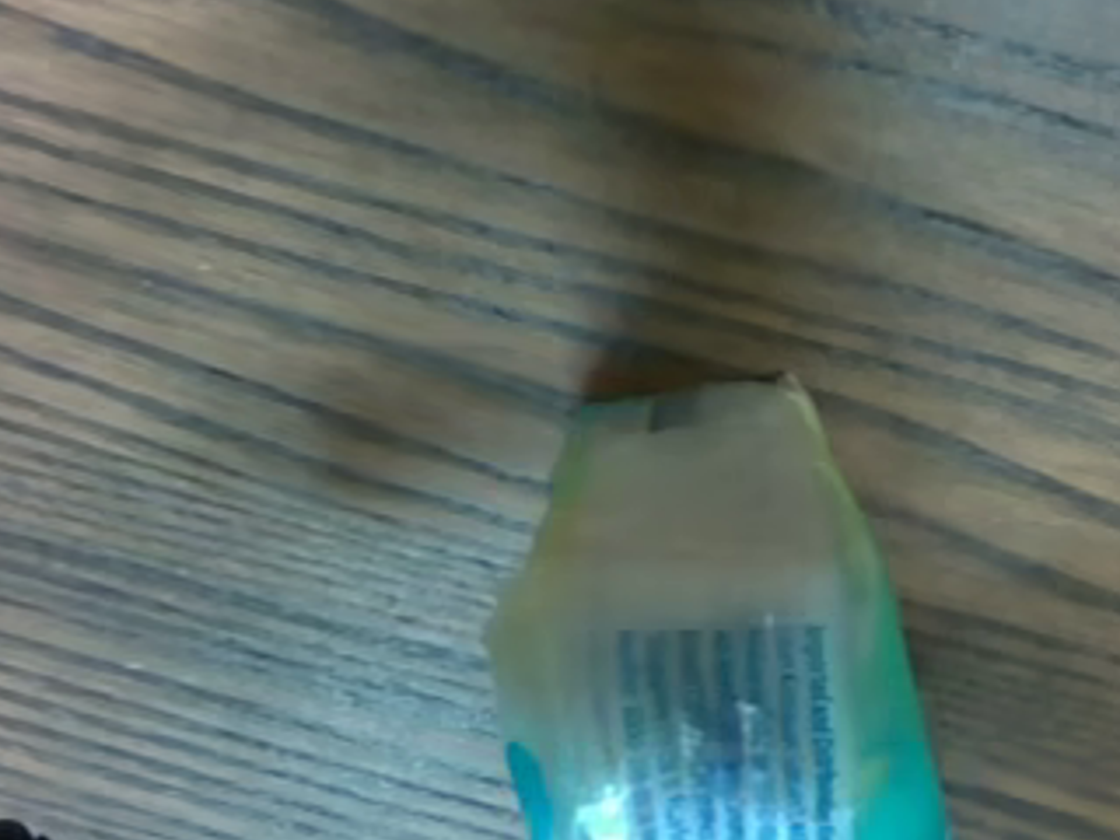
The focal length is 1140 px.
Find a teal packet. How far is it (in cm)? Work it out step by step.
Position in the image: (722, 775)
Edge pixels: (527, 811), (922, 717)
Size in the image = √((922 − 527)² + (811 − 717)²) = 406 px
True size ≈ 3.1 cm
Depth = focal length × true size ÷ size in the image = 1140 × 3.1 ÷ 406 = 8.7 cm
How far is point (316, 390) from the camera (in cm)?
12.5
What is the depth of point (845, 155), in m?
0.114
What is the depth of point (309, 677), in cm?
13.7
